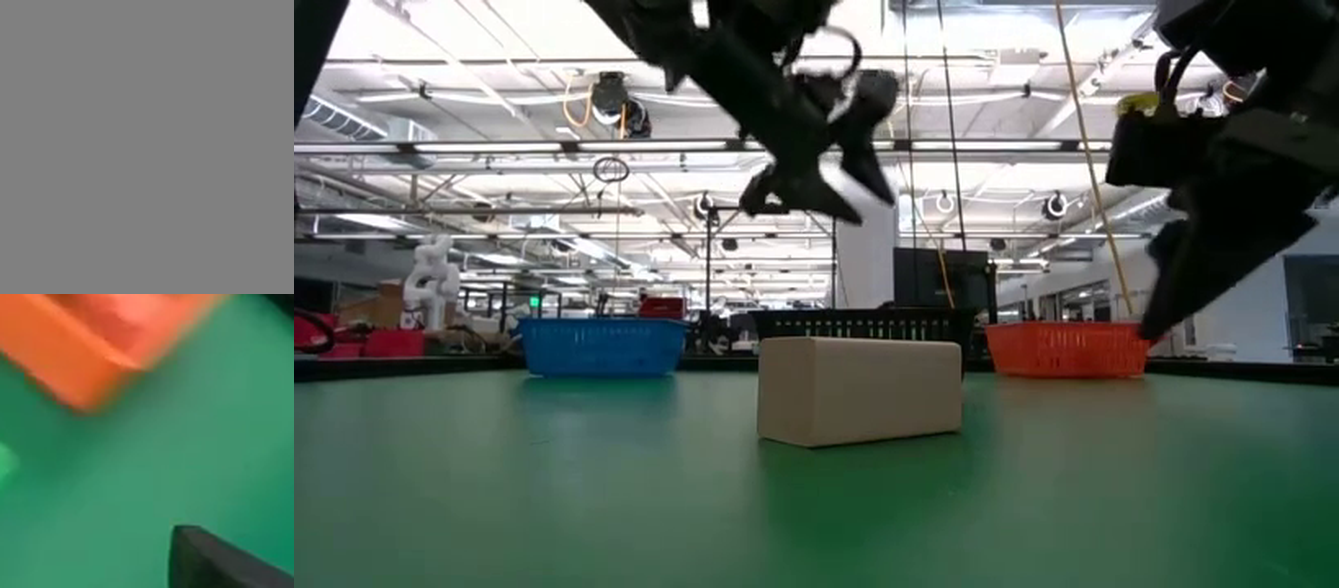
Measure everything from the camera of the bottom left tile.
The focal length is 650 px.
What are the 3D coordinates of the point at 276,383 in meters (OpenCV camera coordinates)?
(0.073, -0.034, 0.413)

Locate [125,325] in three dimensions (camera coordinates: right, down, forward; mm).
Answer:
(-13, -62, 355)

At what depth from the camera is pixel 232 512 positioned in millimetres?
341

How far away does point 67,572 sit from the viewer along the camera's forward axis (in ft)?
0.918

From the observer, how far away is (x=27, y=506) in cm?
29.1

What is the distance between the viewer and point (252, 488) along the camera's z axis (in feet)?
1.168

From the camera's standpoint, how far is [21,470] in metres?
0.300

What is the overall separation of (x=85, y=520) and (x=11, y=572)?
0.154 ft

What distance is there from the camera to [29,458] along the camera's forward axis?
0.306 metres

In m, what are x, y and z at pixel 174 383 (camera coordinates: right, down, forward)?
(0.013, -0.032, 0.377)

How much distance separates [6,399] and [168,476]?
8.9 centimetres

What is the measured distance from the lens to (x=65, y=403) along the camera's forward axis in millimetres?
334

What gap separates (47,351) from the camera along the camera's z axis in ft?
1.025

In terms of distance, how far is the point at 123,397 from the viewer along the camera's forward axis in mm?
355
